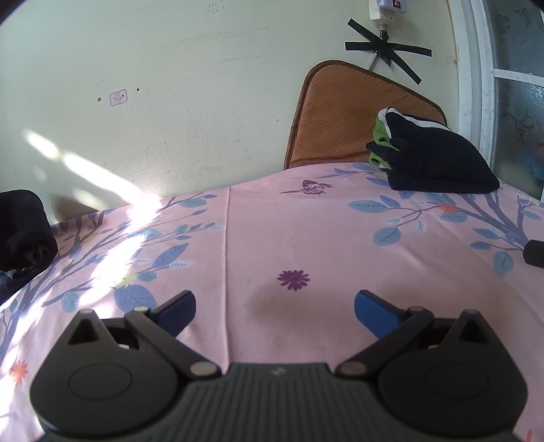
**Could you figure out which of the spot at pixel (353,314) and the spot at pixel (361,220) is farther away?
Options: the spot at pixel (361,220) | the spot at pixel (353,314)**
the spot at pixel (361,220)

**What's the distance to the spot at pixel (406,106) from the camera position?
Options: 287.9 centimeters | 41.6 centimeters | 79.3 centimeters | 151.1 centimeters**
41.6 centimeters

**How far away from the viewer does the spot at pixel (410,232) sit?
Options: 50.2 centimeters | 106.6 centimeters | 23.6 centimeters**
23.6 centimeters

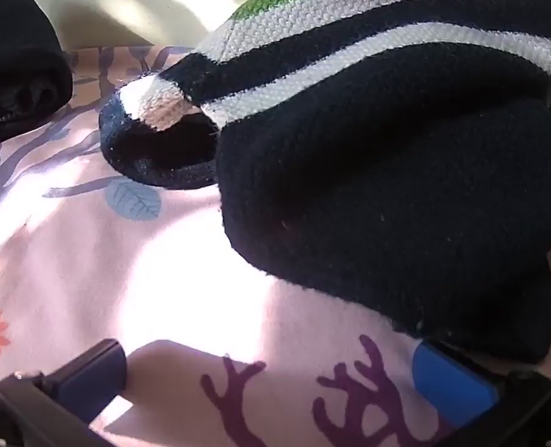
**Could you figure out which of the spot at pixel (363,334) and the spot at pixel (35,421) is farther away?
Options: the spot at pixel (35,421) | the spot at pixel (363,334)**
the spot at pixel (363,334)

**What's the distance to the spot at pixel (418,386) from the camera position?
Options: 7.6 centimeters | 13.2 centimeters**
13.2 centimeters

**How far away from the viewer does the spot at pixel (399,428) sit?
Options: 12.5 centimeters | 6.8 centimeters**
12.5 centimeters

